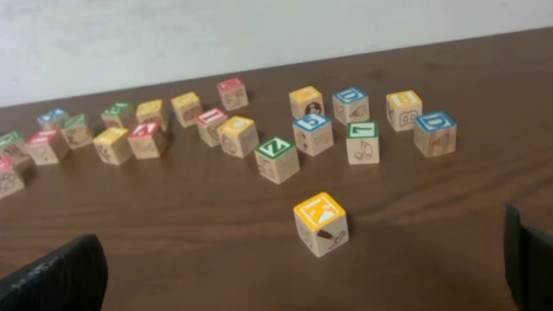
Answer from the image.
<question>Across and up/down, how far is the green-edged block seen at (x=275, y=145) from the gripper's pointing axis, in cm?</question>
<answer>Left: 2.3 cm / down: 10.6 cm</answer>
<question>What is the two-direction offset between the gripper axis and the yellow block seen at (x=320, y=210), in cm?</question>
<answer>Right: 1.5 cm / down: 11.4 cm</answer>
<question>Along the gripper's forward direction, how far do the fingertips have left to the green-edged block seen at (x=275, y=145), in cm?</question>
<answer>26.7 cm</answer>
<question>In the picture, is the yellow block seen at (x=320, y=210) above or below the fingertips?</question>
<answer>Above</answer>
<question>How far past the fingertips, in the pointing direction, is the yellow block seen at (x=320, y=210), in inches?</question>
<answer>6.9 in</answer>
